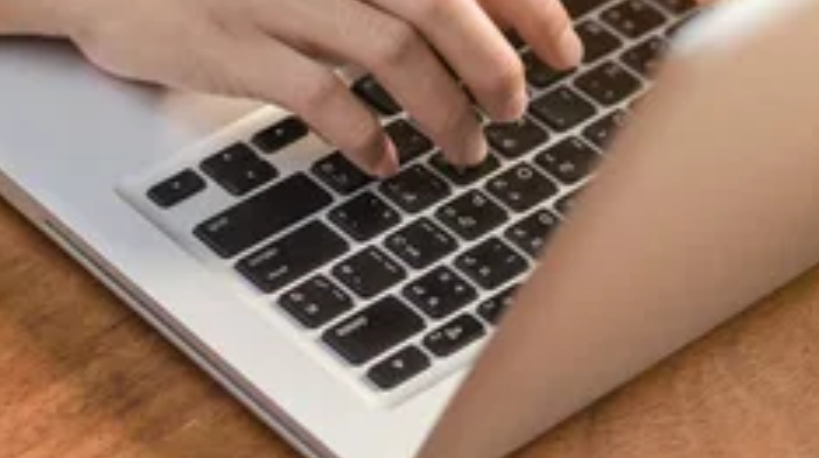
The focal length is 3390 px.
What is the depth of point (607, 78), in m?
1.036
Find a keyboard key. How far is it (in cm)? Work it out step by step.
Pixel: (264, 215)
Opposite edges: (204, 242), (323, 187)
Apparent span = √((323 - 204)² + (242 - 187)²) = 131 px
Physical span ≈ 3.8 cm
Depth = focal length · physical span / apparent span = 3390 · 3.8 / 131 = 98.3 cm
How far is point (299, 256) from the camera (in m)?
0.972
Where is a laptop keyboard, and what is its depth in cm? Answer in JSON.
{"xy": [439, 211], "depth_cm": 98.5}
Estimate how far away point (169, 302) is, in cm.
96.2
